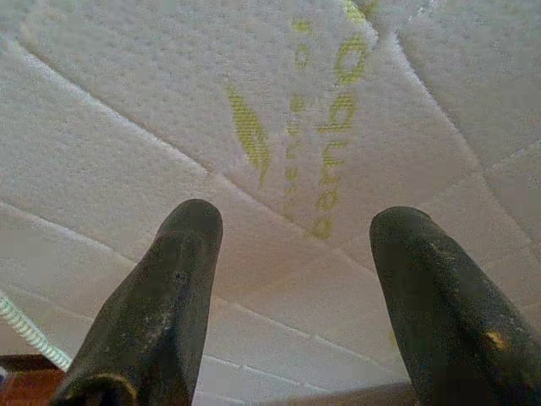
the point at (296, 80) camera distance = 0.13 m
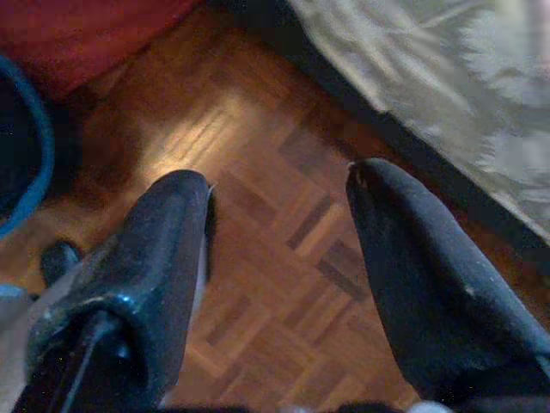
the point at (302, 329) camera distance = 0.70 m
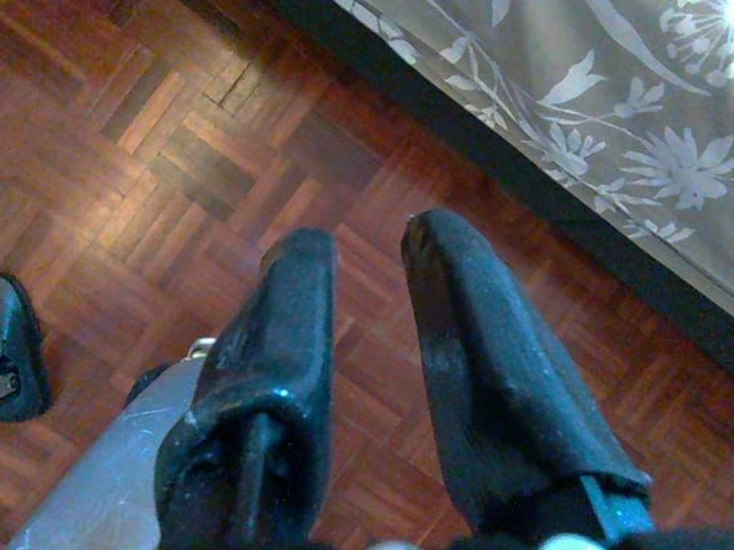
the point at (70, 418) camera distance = 0.65 m
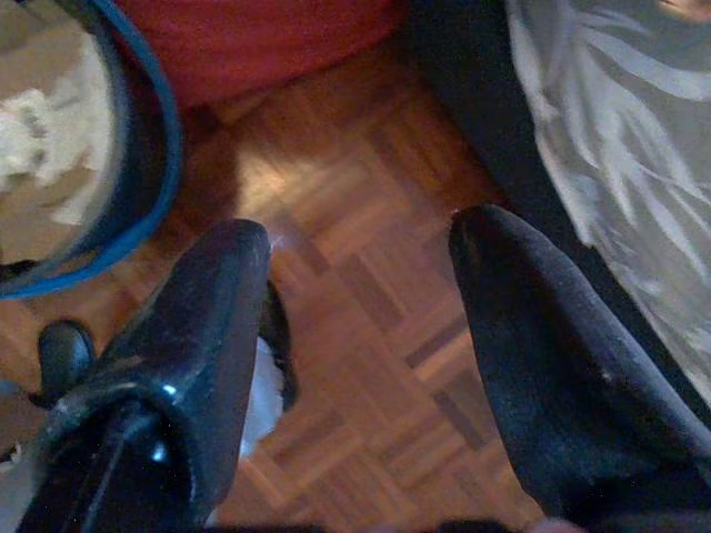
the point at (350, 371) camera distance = 0.68 m
